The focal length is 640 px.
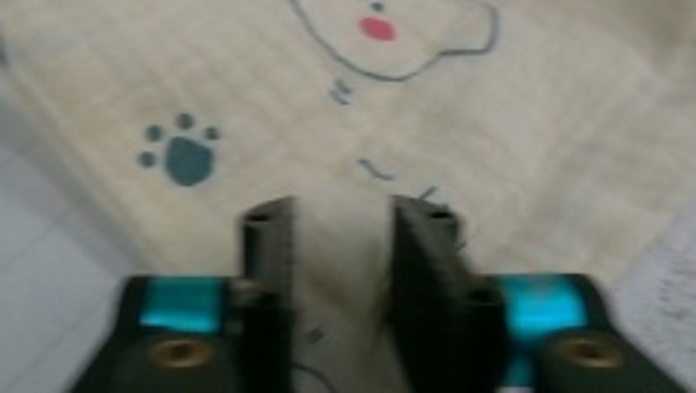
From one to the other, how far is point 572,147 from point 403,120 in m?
0.038

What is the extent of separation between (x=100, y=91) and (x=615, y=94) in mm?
104

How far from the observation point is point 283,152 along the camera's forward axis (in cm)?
11.0

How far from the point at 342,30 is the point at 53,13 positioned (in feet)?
0.190

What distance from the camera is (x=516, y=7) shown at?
0.458 feet

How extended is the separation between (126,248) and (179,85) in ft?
0.106

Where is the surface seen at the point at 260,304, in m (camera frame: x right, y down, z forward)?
(-0.010, 0.012, 0.071)

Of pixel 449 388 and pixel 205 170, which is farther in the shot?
pixel 205 170

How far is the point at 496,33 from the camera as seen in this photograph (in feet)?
0.438

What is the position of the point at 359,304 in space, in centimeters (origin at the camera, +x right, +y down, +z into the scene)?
(0.2, 1.6, 9.5)

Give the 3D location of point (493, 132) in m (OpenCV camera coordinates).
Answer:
(0.028, -0.012, 0.126)

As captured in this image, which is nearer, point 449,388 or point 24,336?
point 449,388

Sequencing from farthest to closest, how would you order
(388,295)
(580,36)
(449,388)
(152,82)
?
(580,36) → (152,82) → (388,295) → (449,388)

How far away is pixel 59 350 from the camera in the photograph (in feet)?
0.343

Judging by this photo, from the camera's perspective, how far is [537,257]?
114mm

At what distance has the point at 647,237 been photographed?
122 mm

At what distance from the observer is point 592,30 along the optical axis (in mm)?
147

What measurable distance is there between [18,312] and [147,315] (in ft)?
0.165

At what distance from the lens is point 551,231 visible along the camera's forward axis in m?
0.121

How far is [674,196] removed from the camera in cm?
12.7

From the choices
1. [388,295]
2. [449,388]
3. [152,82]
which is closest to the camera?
[449,388]

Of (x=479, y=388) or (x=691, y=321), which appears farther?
(x=691, y=321)

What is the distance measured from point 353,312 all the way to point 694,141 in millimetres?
83
